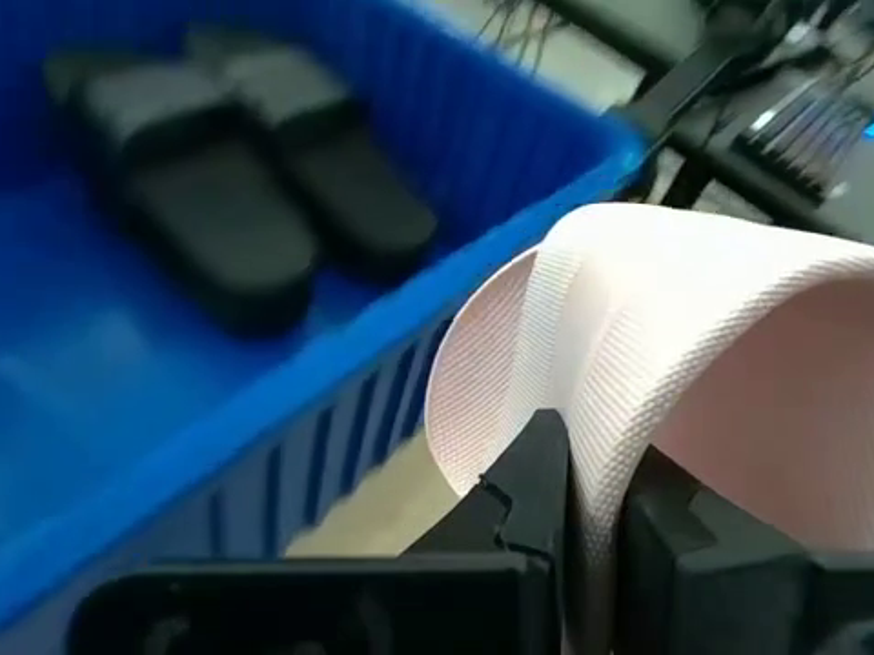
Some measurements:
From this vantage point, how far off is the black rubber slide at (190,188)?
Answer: approx. 44.3 centimetres
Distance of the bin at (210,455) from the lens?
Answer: approx. 21.6 centimetres
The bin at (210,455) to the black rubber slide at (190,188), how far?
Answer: approx. 30.6 centimetres
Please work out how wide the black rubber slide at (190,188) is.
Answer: approx. 11.5 centimetres
